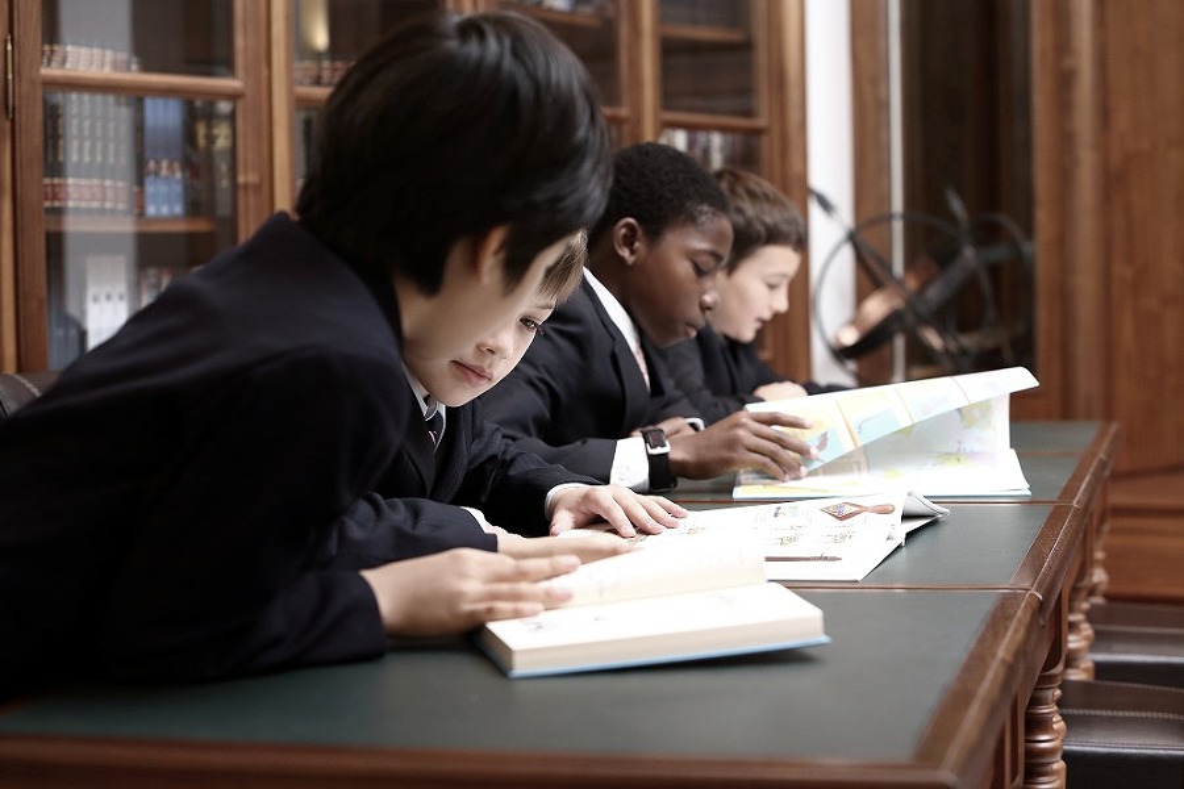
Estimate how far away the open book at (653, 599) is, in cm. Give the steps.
Endpoints: (480, 646), (818, 608)
True span ≈ 29.8 cm
Apparent span = √((818 - 480)² + (646 - 608)²) = 340 px
Focal length ≈ 2760 px
Depth = focal length × true span / apparent span = 2760 × 29.8 / 340 = 241.9 cm
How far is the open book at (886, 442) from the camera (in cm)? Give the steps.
Endpoints: (734, 486), (1029, 484)
True span ≈ 35.1 cm
Apparent span = √((1029 - 734)² + (486 - 484)²) = 295 px
Depth = focal length × true span / apparent span = 2760 × 35.1 / 295 = 328.4 cm
